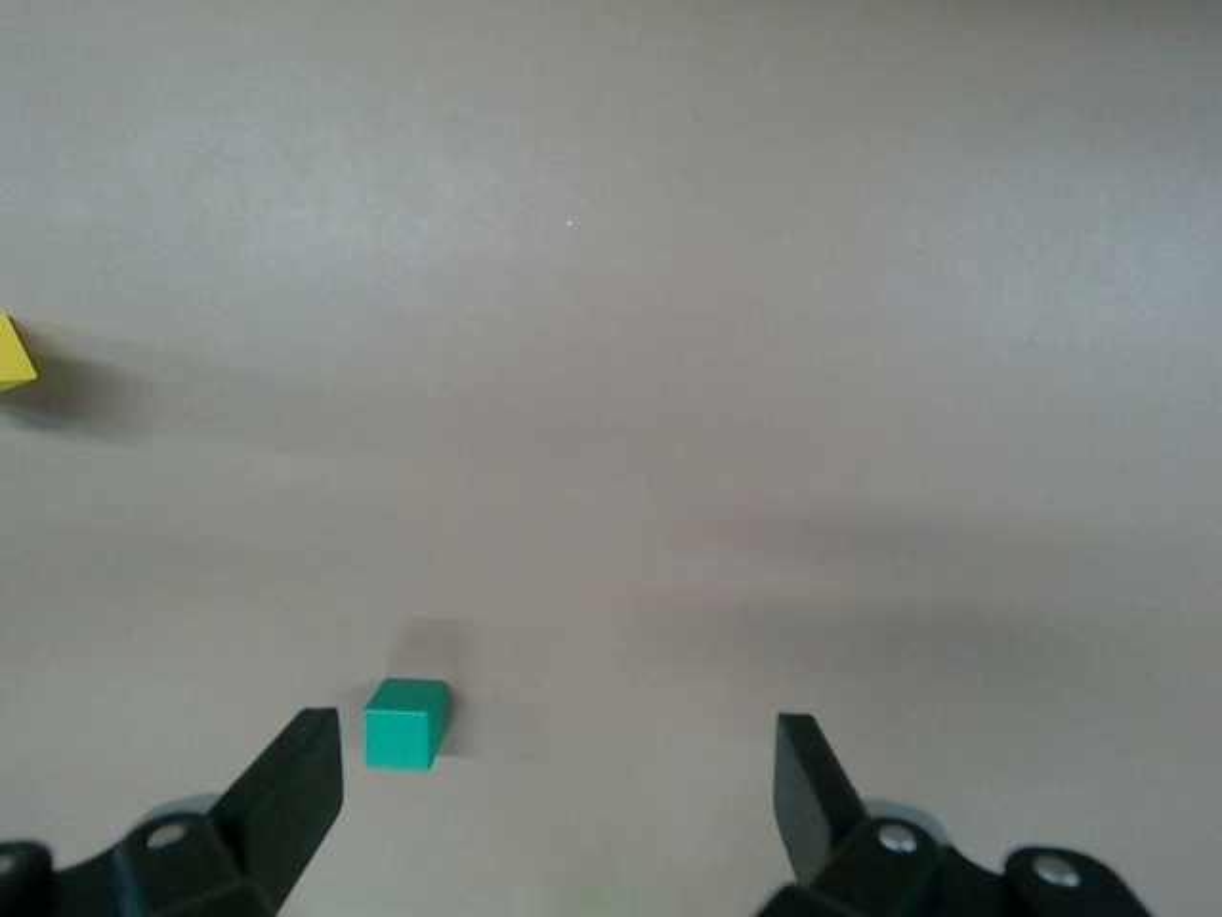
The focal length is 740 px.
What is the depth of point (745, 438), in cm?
55.3
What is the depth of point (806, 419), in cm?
54.9
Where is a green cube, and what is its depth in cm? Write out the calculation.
Location: (403, 725)
Opposite edges: (405, 679), (405, 768)
Span in the image = 768 - 679 = 89 px
Physical span ≈ 6.7 cm
Depth = focal length · physical span / span in the image = 740 · 6.7 / 89 = 55.7 cm
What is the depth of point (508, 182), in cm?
52.0
